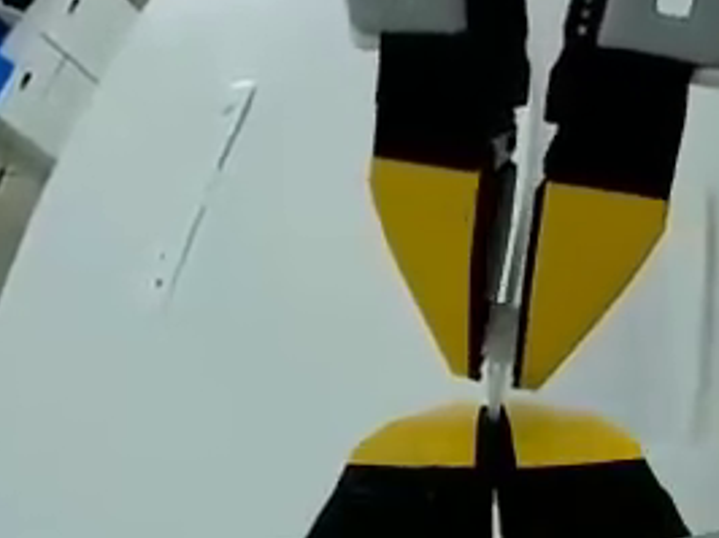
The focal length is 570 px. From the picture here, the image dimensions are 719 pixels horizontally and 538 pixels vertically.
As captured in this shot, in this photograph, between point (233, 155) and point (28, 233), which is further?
point (28, 233)

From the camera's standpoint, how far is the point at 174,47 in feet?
2.970

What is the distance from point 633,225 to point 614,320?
257 millimetres

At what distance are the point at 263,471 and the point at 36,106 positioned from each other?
87.40 inches

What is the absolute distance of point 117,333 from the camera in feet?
2.149

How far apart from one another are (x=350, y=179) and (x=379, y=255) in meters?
0.091

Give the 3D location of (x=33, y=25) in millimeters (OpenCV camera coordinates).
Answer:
(-1683, -1048, 2327)

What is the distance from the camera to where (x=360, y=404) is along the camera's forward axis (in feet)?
1.380

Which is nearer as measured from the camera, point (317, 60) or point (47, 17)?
point (317, 60)

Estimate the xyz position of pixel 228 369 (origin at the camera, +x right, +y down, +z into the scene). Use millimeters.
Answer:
(-123, 95, 519)

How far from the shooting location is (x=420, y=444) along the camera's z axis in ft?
0.311

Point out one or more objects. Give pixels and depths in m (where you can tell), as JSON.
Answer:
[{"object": "white table", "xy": [279, 382], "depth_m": 0.475}, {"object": "clear plastic zip bag", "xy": [509, 231]}]

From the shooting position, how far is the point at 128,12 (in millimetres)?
2289

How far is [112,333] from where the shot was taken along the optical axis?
26.06 inches

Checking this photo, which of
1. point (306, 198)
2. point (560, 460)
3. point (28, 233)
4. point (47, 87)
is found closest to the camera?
point (560, 460)

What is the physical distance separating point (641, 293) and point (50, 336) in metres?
0.789

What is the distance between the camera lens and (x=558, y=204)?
10.2 centimetres

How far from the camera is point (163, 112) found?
0.813 meters
